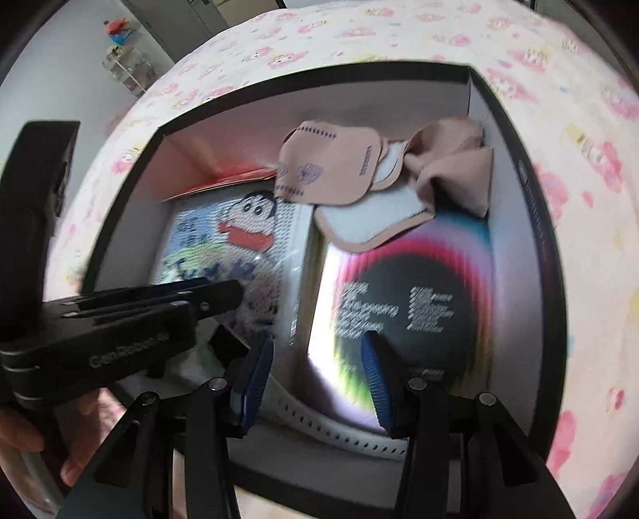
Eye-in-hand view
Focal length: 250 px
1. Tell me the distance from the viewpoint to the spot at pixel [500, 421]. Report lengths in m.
Approx. 0.052 m.
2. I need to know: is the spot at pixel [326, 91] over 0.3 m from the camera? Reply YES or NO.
NO.
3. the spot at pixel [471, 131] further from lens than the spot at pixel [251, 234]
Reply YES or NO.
NO.
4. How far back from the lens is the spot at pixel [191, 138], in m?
Approx. 0.207 m.
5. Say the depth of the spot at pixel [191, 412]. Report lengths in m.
Approx. 0.061 m.
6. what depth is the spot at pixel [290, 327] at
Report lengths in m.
Approx. 0.145 m.
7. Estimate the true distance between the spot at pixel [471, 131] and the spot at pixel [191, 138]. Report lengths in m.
Approx. 0.251 m.
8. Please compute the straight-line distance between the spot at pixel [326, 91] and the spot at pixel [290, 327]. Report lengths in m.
Approx. 0.171 m.
